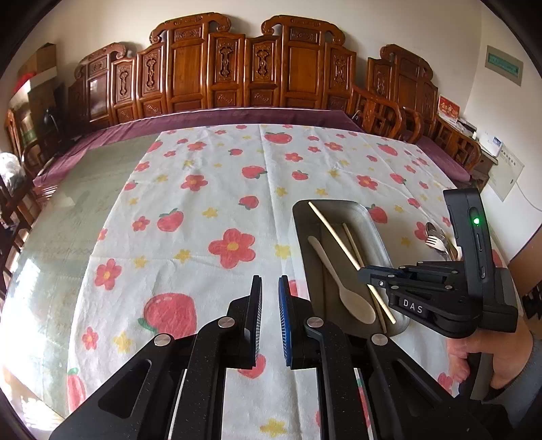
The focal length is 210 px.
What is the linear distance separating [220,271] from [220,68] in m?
1.227

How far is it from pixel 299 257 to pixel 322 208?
0.349 feet

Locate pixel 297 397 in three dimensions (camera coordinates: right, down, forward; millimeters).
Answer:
(30, 186, 176)

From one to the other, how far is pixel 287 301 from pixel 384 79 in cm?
160.6

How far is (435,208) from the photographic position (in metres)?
0.413

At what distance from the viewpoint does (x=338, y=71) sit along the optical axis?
3.212ft

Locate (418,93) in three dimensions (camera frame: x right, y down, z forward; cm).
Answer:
(112.3, -104.0, 101.4)

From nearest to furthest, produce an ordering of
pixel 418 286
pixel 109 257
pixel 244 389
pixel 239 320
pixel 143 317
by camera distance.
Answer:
pixel 239 320 < pixel 418 286 < pixel 244 389 < pixel 143 317 < pixel 109 257

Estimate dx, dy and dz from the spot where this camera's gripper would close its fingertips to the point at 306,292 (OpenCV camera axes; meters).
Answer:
(0.039, 0.031, 0.083)

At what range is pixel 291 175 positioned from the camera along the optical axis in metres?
0.432

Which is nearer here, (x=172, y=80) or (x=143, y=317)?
(x=143, y=317)

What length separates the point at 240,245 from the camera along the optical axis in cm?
30.8

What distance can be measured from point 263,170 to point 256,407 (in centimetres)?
42.3

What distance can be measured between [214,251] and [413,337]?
1.055ft

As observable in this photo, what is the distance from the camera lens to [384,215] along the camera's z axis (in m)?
0.374

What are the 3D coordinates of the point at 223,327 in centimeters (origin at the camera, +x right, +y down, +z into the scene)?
(-1.9, 4.0, 7.7)

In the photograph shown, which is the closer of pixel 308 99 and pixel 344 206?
pixel 344 206

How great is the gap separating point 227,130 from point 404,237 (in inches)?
21.98

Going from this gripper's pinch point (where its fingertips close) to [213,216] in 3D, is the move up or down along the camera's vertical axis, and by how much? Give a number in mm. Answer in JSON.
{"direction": "up", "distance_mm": 59}

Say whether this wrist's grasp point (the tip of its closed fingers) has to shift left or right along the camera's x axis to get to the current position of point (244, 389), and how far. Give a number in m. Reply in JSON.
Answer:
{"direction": "left", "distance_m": 0.029}

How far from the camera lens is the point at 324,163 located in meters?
0.479

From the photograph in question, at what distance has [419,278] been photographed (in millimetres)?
180

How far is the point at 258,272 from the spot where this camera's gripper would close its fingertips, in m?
0.153

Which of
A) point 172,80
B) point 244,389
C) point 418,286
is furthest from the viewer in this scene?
point 172,80

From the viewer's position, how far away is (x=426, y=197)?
437 mm

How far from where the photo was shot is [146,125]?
91.8 centimetres

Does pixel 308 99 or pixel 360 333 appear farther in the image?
pixel 308 99
